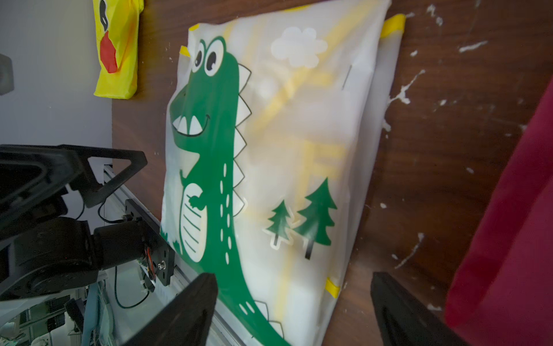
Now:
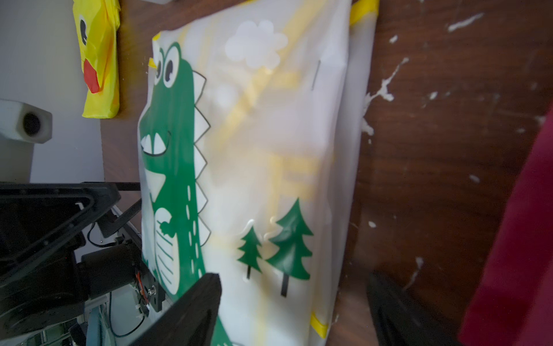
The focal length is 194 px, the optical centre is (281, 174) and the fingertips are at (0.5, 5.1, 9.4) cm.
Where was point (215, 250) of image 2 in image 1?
[247, 219]
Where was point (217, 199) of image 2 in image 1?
[252, 176]
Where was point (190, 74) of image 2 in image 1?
[236, 67]
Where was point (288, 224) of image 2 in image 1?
[316, 199]
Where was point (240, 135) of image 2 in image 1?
[277, 122]
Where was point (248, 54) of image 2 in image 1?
[292, 54]
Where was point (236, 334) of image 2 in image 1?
[260, 292]
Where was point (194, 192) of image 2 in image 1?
[231, 169]
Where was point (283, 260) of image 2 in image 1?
[308, 229]
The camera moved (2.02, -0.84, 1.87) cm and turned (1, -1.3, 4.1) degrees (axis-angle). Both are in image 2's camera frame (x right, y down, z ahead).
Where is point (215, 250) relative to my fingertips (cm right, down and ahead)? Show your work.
In image 1: (247, 219)
Lens distortion: small
Corrected for the turn = (247, 219) rotated by (-1, 1.3, -4.1) degrees = (255, 225)
Disparity in x = 255 - 215 = 40 px
Pixels from centre = 255 - 281 = -26 px
Depth = (focal length · move right - pixels from centre · move ahead) / disparity = (194 · 2.02 - (-26) · 1.87) / 40 = (391.88 - (-48.62)) / 40 = 440.5 / 40 = 11.0 cm
Right of the camera ≈ -3.8 cm
Down from the camera ≈ 4.0 cm
From the fingertips = (right, down, depth) - fingertips = (-3.8, 4.0, 11.0) - (0.5, 5.1, 9.4) = (-4.3, -1.1, 1.6) cm
Would the fingertips close on that exact spot? no
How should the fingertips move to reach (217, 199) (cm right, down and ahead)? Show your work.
In image 1: (252, 176)
Lens distortion: small
Corrected for the turn = (252, 176) rotated by (-1, 1.3, -4.1) degrees = (257, 181)
Disparity in x = 257 - 217 = 40 px
Pixels from centre = 257 - 281 = -24 px
Depth = (focal length · move right - pixels from centre · move ahead) / disparity = (194 · 2.02 - (-24) · 1.87) / 40 = (391.88 - (-44.88)) / 40 = 436.76 / 40 = 10.9 cm
Right of the camera = (x - centre x) · depth / focal length = (217 - 281) · 10.9 / 194 = -3.6 cm
Down from the camera = (y - centre y) · depth / focal length = (199 - 174) · 10.9 / 194 = 1.4 cm
From the fingertips = (right, down, depth) - fingertips = (-3.6, 1.4, 10.9) - (0.5, 5.1, 9.4) = (-4.1, -3.7, 1.5) cm
Would the fingertips close on that exact spot? no
